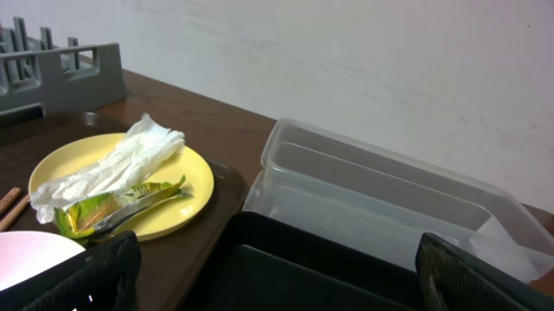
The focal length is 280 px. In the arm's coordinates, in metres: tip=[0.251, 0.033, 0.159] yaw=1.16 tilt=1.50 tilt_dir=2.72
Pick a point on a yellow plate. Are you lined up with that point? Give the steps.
Yellow plate: at (190, 182)
Spot straight below the gripper: below the image
Gap right in the image ≈ -0.080 m
Gap up in the image ≈ 0.236 m
Image right, in the arm's axes = (cos(yaw), sin(yaw)) = (cos(1.16), sin(1.16)) = (0.399, 0.917)
Image up, in the arm's axes = (-sin(yaw), cos(yaw)) = (-0.917, 0.399)
Move = gap right · image right + gap up · image up = -0.080 · (0.399, 0.917) + 0.236 · (-0.917, 0.399) = (-0.248, 0.021) m
New position = tip + move = (0.251, 0.033) + (-0.248, 0.021) = (0.003, 0.054) m
Distance to move = √((-0.248)² + 0.021²) = 0.249 m
Lined up (within 0.02 m)? 0.249 ≥ 0.02, so no
